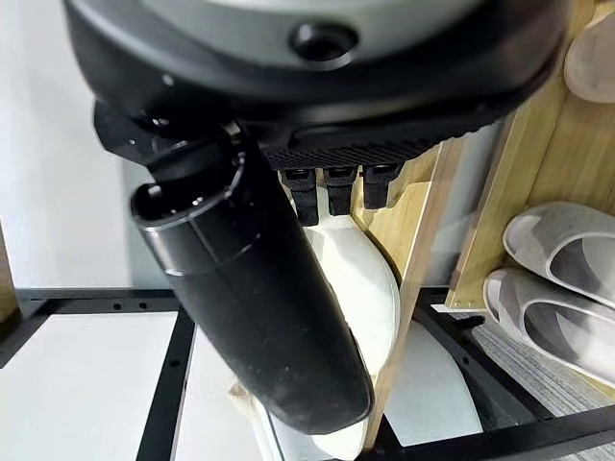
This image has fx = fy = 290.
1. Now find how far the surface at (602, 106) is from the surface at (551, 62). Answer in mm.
521 mm.
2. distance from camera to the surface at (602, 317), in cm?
35.3 cm.
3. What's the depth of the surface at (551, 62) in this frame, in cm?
5.4 cm.
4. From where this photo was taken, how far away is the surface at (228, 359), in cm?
7.2 cm.
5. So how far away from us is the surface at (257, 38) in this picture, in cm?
4.0 cm.
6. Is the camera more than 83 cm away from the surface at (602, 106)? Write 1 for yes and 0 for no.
0
